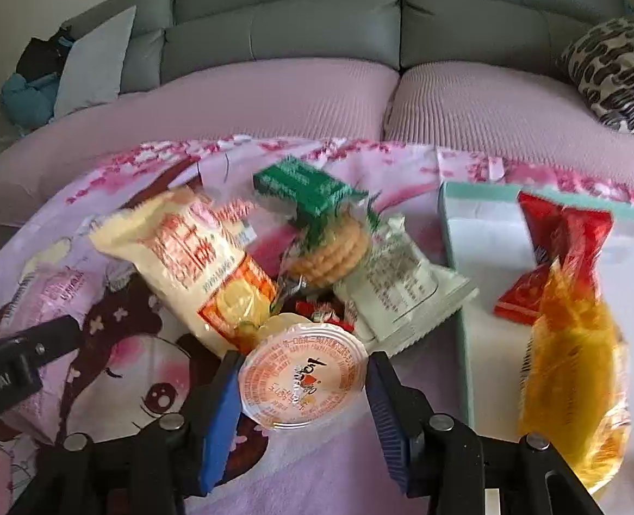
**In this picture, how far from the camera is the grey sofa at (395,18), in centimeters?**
73.0

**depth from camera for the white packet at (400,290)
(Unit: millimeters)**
154

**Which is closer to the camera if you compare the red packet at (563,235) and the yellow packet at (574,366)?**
yellow packet

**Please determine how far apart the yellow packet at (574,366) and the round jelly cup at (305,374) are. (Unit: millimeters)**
104

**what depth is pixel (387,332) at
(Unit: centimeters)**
15.1

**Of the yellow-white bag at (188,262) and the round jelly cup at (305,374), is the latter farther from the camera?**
no

